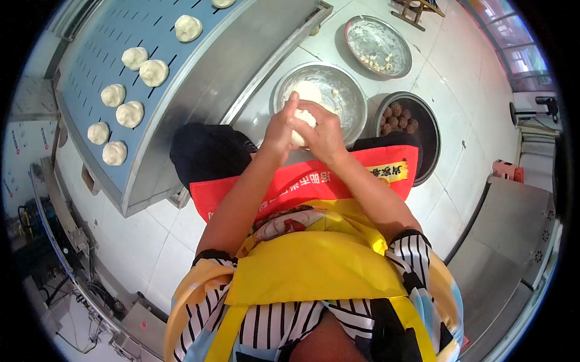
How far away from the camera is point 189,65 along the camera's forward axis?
0.936ft

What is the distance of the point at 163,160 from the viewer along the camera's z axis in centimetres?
42.0

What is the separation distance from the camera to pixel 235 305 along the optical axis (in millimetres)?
176

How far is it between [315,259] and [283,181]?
0.958ft

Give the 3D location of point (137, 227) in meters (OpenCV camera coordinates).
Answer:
(-0.985, 0.324, 0.913)

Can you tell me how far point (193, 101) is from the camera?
0.39m

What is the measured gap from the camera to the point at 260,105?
2.502ft

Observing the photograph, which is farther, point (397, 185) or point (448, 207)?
point (448, 207)

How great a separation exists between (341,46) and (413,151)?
0.69m

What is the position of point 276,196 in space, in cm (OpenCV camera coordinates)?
(-2.1, 4.3, 47.0)

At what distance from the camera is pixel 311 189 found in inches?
18.87

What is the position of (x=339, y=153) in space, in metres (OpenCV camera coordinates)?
(0.089, -0.043, 0.292)

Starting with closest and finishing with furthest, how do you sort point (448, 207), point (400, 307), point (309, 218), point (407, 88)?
point (400, 307) → point (309, 218) → point (407, 88) → point (448, 207)

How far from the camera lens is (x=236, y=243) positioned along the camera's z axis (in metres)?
0.31

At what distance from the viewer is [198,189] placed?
0.39 meters

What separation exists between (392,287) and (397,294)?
14 mm

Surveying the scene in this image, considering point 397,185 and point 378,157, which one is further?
point 378,157

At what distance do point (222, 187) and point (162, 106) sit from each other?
0.747ft

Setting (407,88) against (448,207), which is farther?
(448,207)

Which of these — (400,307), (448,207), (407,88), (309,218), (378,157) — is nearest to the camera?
(400,307)

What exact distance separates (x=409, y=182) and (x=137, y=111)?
695mm

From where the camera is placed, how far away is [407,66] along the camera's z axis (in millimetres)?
662

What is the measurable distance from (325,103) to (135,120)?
735mm
